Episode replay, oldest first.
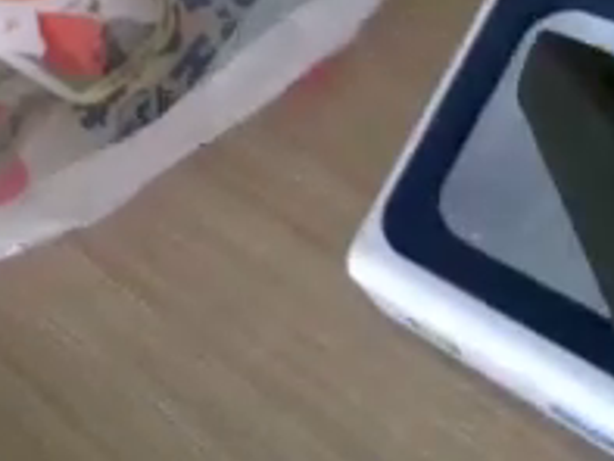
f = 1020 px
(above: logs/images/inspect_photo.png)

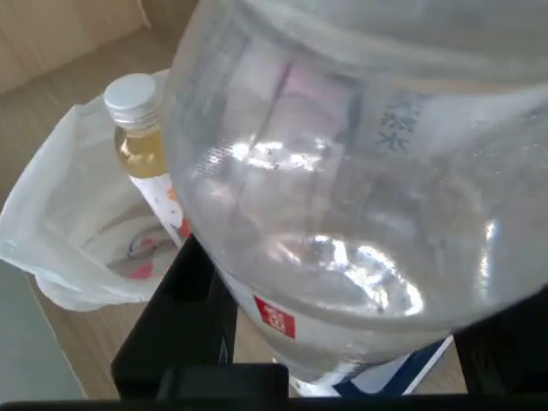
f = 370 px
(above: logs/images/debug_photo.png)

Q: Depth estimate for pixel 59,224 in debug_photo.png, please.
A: 34 centimetres.
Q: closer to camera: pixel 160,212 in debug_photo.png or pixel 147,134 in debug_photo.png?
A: Pixel 147,134 in debug_photo.png.
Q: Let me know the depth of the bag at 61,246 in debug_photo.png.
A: 31 centimetres.
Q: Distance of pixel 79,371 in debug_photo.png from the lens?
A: 33 centimetres.
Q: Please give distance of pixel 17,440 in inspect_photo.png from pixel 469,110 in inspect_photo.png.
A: 21 centimetres.
